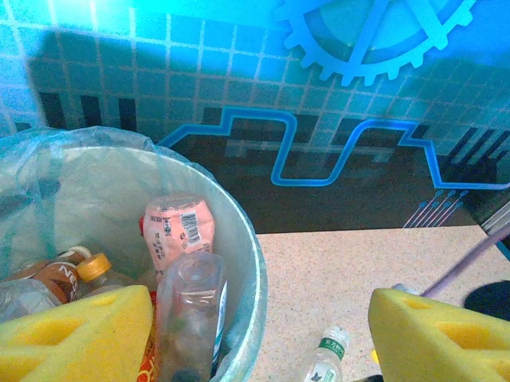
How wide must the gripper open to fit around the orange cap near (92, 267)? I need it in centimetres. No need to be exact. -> 2 centimetres
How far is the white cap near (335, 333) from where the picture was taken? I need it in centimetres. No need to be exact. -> 50 centimetres
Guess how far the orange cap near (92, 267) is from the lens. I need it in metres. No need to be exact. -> 0.31 metres
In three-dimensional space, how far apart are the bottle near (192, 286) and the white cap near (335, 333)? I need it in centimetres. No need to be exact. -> 37 centimetres
